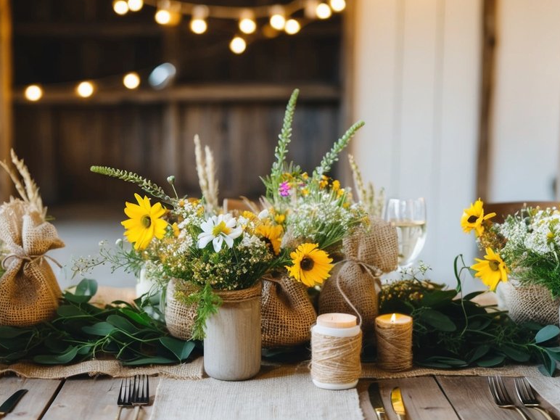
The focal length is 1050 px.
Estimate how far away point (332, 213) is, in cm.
160.6
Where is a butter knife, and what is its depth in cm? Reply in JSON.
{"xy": [383, 419], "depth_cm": 136.9}
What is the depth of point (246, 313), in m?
1.488
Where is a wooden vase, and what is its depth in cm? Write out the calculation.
Pixel: (235, 336)
Endpoints: (226, 380), (245, 289)
Size in pixels = sqrt((245 - 226)^2 + (380 - 289)^2) = 93 px
Real size ≈ 13.2 cm
Depth = focal length * real size / size in pixels = 1050 * 13.2 / 93 = 149.0 cm
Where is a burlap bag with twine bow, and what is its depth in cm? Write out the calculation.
Pixel: (24, 260)
Endpoints: (14, 153), (20, 325)
Size in pixels = sqrt((20 - 14)^2 + (325 - 153)^2) = 172 px
Real size ≈ 27.1 cm
Depth = focal length * real size / size in pixels = 1050 * 27.1 / 172 = 165.4 cm
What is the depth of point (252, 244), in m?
1.468
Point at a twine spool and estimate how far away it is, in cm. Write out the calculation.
Pixel: (336, 351)
Endpoints: (335, 390), (337, 313)
Size in pixels = sqrt((337 - 335)^2 + (390 - 313)^2) = 77 px
Real size ≈ 10.6 cm
Depth = focal length * real size / size in pixels = 1050 * 10.6 / 77 = 144.5 cm
